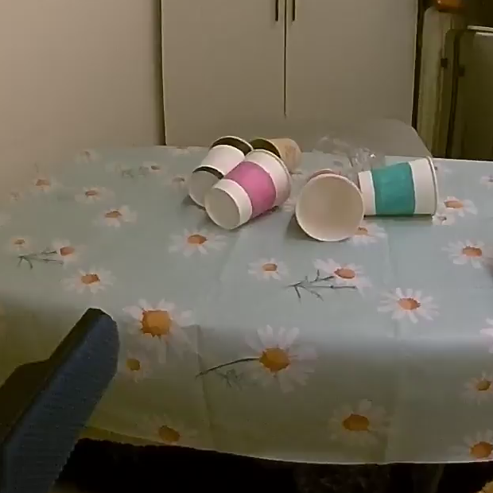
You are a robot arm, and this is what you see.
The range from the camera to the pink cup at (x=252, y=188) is 56 cm.
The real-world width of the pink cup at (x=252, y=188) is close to 6 cm.
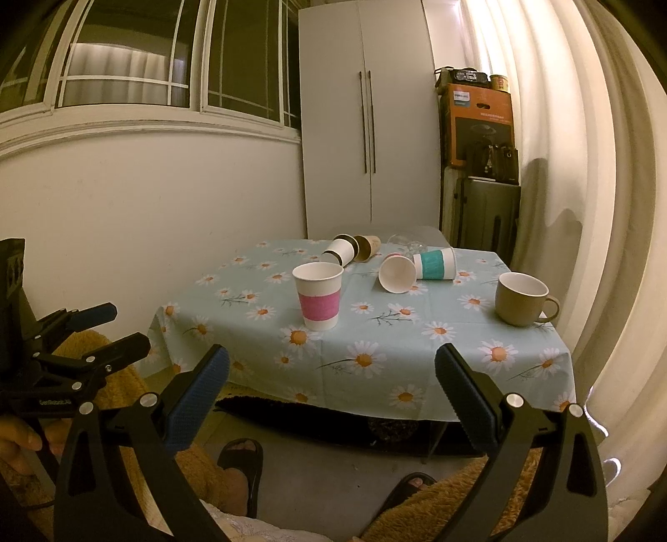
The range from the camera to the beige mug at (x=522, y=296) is 32 cm.
